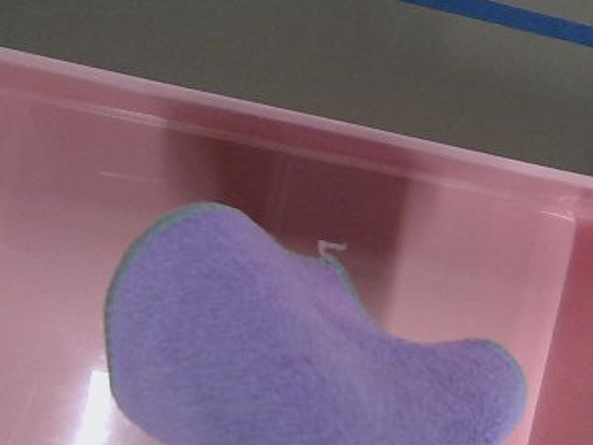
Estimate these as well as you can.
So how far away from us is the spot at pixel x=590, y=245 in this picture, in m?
~0.378 m
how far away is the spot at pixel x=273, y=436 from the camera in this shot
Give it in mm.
~181 mm
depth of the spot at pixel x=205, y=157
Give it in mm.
~344 mm
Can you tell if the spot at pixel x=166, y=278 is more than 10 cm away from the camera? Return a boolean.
True
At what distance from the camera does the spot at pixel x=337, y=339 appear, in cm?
~19.7 cm
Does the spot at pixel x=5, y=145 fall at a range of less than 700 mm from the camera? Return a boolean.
True
